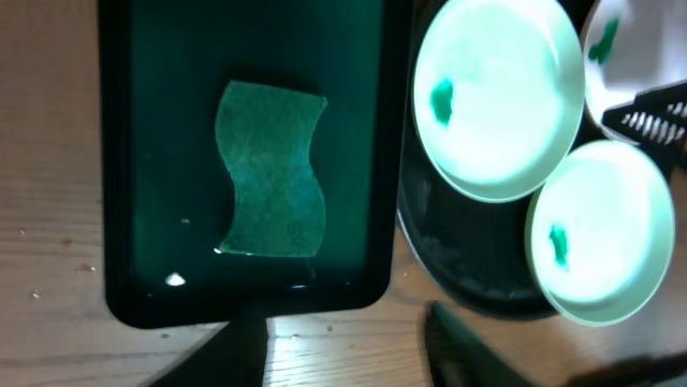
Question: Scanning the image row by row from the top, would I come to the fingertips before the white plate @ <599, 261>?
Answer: no

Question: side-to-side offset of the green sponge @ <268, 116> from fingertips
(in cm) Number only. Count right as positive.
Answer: -5.0

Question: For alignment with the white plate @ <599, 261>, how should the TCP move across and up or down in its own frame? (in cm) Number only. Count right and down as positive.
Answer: (27.4, 15.8)

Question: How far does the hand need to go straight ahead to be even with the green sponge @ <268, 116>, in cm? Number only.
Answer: 15.3

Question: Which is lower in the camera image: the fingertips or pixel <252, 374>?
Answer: pixel <252, 374>

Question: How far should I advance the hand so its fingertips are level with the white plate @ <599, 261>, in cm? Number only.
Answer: 23.3

